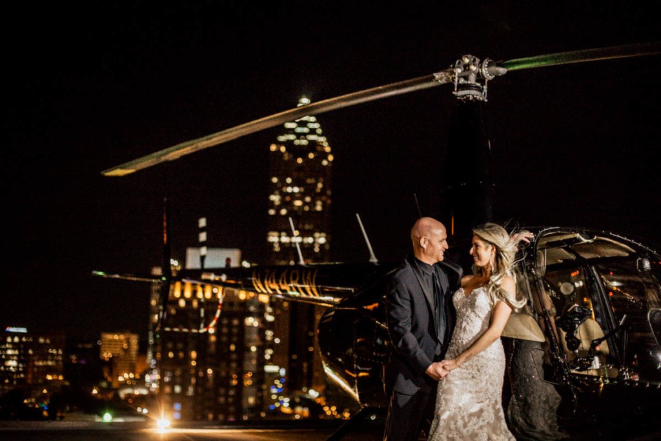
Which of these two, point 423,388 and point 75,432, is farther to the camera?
point 75,432

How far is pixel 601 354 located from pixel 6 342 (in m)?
11.1

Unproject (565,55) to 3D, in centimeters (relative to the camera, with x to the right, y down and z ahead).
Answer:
(202, -142, 581)

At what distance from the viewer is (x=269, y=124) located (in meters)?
7.51

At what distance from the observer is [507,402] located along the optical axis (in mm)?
4184

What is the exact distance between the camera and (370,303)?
16.8 ft

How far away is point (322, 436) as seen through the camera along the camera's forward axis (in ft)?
24.4

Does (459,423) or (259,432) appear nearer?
(459,423)

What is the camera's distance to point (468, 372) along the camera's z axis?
388 centimetres

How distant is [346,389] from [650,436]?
225 cm

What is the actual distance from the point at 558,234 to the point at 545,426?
4.38 feet

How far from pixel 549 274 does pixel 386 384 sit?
1.83 m

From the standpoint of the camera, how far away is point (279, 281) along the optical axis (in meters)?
8.58

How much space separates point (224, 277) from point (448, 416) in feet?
19.7

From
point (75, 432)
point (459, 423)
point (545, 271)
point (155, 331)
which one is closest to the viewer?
point (459, 423)

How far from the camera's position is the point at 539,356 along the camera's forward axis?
421cm

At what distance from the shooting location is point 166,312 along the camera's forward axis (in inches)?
414

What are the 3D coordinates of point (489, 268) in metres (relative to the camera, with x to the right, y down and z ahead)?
(0.94, 0.28, 3.99)

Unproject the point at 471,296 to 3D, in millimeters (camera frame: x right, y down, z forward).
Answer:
(824, 441, 3949)

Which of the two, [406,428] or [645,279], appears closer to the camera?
[406,428]

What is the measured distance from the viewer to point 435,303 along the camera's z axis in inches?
163

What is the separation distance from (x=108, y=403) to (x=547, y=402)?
1080cm

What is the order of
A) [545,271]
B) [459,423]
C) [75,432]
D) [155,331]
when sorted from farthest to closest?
[155,331] → [75,432] → [545,271] → [459,423]
